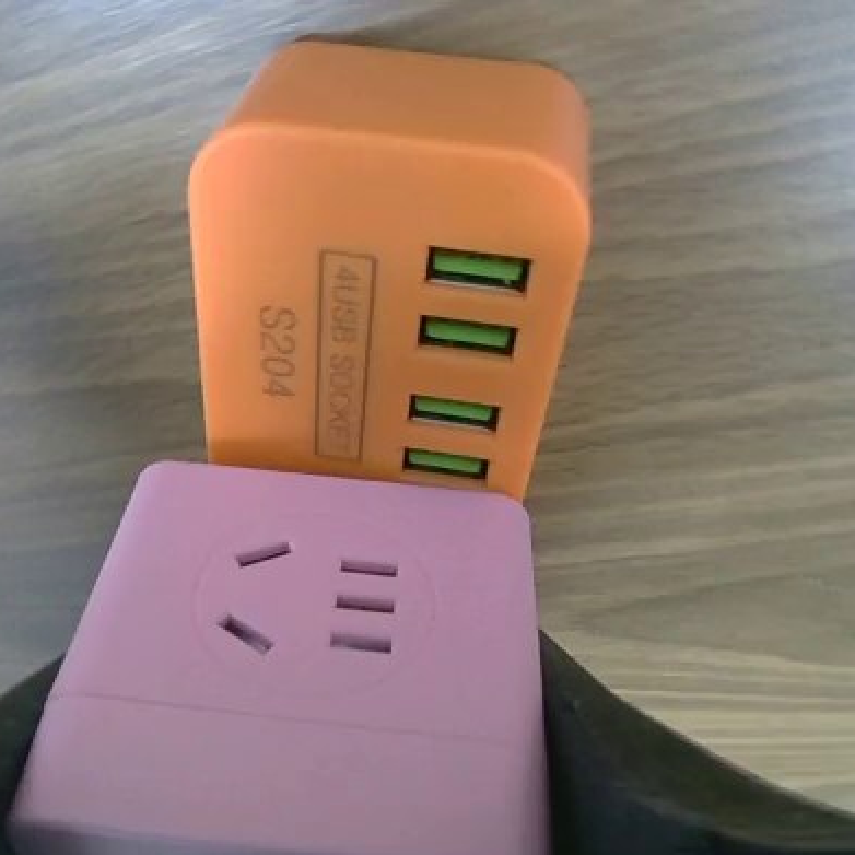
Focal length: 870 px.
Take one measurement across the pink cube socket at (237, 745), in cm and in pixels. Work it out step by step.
True span ≈ 5.6 cm
Edges: (40, 725), (547, 777)
Span in the image = √((547 - 40)² + (777 - 725)²) = 510 px
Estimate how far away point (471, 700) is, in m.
0.10
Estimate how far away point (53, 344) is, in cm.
17.0
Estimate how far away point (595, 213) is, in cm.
12.6
